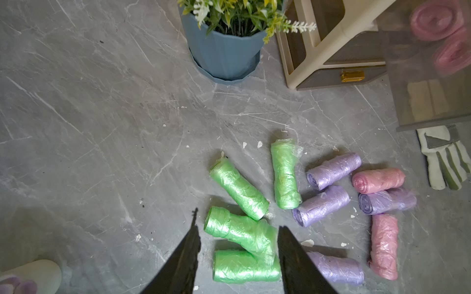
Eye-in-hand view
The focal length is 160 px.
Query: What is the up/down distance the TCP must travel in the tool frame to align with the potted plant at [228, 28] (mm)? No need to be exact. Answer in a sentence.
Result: Looking through the wrist camera, the vertical separation between the gripper's forward line and the potted plant at [228, 28] is 112 mm up.
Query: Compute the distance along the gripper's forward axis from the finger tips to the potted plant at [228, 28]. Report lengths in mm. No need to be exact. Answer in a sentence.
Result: The along-axis distance from the fingertips to the potted plant at [228, 28] works out to 157 mm.
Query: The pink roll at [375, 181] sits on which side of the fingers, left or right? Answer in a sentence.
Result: With the gripper as reference, the pink roll at [375, 181] sits to the right.
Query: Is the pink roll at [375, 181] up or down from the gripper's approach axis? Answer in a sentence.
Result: For pointing at the pink roll at [375, 181], the required vertical shift in the gripper's own frame is down.
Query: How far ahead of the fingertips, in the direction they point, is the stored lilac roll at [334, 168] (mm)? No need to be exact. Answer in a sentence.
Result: The along-axis distance from the fingertips to the stored lilac roll at [334, 168] works out to 181 mm.
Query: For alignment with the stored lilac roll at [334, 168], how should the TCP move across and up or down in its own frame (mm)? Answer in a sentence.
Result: The alignment correction needed for the stored lilac roll at [334, 168] in the gripper's frame is 175 mm right and 84 mm down.
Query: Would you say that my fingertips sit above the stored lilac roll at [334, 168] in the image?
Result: No.
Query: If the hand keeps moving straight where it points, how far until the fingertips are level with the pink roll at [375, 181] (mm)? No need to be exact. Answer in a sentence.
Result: The remaining forward travel before the fingers are even with the pink roll at [375, 181] is 183 mm.
